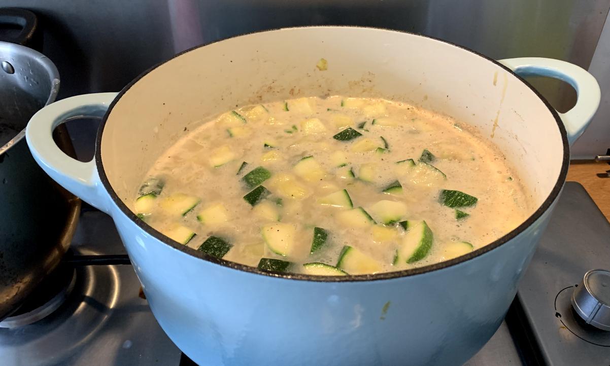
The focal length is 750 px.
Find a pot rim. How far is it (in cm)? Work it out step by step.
Location: (340, 278)
Opposite edges: (102, 182), (563, 182)
Span in pixels = 563 − 102 = 461 px
True span ≈ 22.8 cm
Distance = focal length × true span ÷ span in pixels = 750 × 22.8 ÷ 461 = 37.1 cm
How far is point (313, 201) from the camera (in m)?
0.518
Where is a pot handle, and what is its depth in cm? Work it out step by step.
Location: (60, 160)
Opposite edges: (61, 100), (85, 201)
Span in pixels = √((85 − 61)² + (201 − 100)²) = 104 px
True span ≈ 5.9 cm
Distance = focal length × true span ÷ span in pixels = 750 × 5.9 ÷ 104 = 42.5 cm
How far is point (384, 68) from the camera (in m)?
0.597
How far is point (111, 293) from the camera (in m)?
0.554
